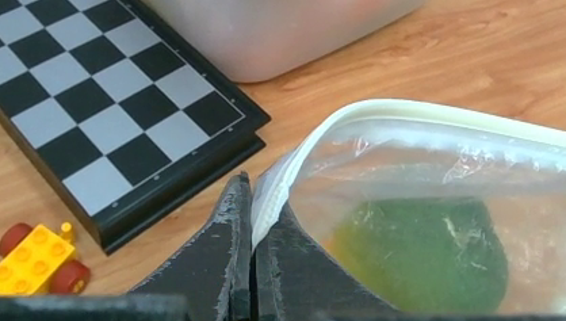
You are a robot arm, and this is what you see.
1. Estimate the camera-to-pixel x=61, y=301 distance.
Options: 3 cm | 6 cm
3 cm
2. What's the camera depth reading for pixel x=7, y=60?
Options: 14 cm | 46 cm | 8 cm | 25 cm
46 cm
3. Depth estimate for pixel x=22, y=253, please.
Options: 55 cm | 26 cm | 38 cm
38 cm
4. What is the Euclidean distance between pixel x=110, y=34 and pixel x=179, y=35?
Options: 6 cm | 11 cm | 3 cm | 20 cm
6 cm
